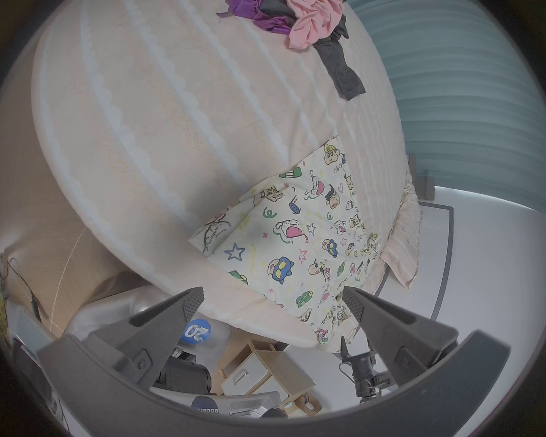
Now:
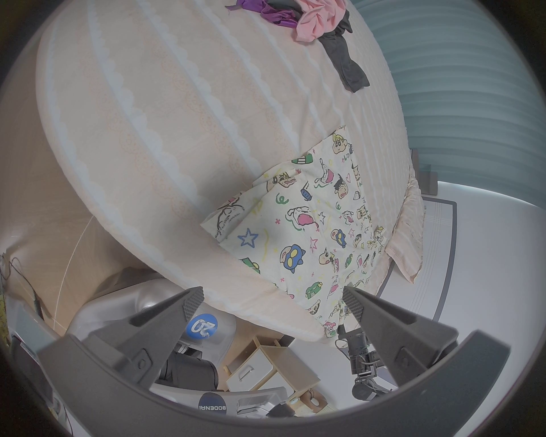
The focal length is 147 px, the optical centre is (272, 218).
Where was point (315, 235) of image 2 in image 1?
[304, 247]
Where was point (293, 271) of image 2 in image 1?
[281, 282]
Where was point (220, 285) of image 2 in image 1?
[209, 296]
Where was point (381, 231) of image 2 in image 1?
[376, 238]
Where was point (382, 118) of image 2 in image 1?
[378, 125]
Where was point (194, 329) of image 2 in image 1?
[187, 334]
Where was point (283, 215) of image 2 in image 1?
[271, 229]
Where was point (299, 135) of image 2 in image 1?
[289, 147]
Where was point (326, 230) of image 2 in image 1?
[317, 241]
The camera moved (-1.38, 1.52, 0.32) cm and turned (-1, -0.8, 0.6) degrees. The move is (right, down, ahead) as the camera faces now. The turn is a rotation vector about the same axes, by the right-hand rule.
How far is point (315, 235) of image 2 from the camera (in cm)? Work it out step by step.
In image 1: (304, 247)
Lens distortion: small
Without the rotation = (304, 247) rotated by (1, 0.8, -0.6) degrees = (306, 244)
Shift in x = 306 - 315 = -9 px, too small to triangulate
Depth ≈ 23.9 cm
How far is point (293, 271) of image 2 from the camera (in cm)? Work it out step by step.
In image 1: (281, 282)
Lens distortion: small
Without the rotation = (281, 282) rotated by (1, 0.8, -0.6) degrees = (284, 279)
Shift in x = 284 - 293 = -9 px, too small to triangulate
Depth ≈ 22.6 cm
